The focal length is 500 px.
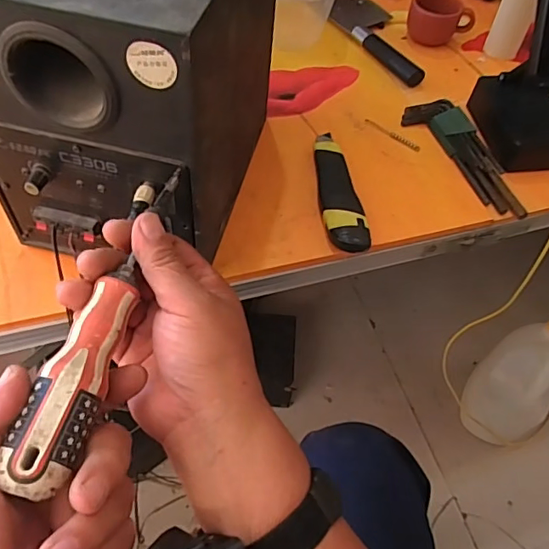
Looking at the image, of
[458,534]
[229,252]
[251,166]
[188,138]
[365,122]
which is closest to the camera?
[188,138]

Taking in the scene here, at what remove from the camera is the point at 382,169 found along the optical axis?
21.15 inches

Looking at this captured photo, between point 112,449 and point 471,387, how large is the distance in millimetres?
814

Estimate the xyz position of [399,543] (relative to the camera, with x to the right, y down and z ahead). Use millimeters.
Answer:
(102, 218, 409)

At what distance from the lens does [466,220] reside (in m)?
0.502

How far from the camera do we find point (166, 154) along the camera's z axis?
1.048ft

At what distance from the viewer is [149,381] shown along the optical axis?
11.08 inches

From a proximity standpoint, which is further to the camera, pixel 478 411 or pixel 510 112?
pixel 478 411

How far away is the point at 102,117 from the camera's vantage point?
0.307 metres

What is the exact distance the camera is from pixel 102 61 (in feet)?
0.906

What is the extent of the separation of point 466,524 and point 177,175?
78.6 cm

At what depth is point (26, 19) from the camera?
0.267m

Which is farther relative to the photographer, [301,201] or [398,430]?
[398,430]

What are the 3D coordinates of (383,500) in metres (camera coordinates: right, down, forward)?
(0.093, 0.191, 0.428)

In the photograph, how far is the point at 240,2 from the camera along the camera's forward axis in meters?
0.328

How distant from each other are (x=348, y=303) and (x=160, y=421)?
0.826 meters

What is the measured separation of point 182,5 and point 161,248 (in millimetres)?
129

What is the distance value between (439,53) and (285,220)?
36.5 centimetres

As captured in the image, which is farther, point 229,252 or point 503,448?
point 503,448

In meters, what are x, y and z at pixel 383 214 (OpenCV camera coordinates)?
(0.108, -0.059, 0.500)

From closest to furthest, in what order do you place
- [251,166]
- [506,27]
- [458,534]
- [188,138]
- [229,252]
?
[188,138] → [229,252] → [251,166] → [506,27] → [458,534]

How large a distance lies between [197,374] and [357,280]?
859 millimetres

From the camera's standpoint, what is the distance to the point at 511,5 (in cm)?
61.2
